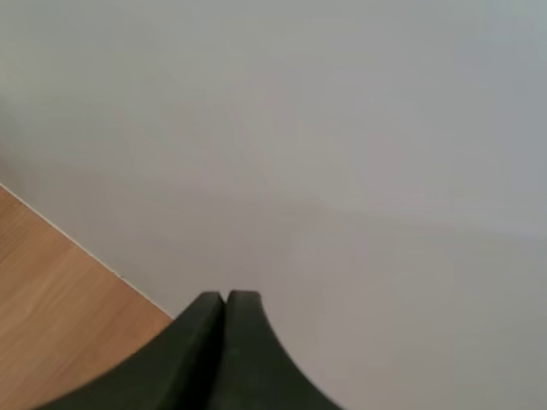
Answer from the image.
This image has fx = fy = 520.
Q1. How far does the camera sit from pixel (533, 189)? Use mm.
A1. 279 mm

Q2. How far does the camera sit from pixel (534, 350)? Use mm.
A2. 351 mm

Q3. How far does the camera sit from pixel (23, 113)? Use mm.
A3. 466 mm

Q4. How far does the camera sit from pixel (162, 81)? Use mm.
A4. 357 mm

